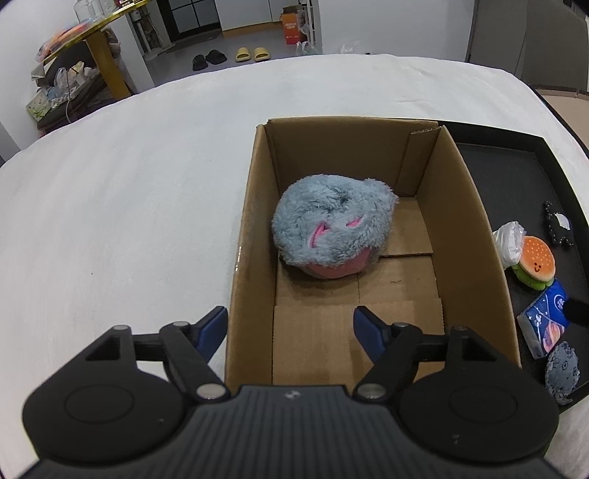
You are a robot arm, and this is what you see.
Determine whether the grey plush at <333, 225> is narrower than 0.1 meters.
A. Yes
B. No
A
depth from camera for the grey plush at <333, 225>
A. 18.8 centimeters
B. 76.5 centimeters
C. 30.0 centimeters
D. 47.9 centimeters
A
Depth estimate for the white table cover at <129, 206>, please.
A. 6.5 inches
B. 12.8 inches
B
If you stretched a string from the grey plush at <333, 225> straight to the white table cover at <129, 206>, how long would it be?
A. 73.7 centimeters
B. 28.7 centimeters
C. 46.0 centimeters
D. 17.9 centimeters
B
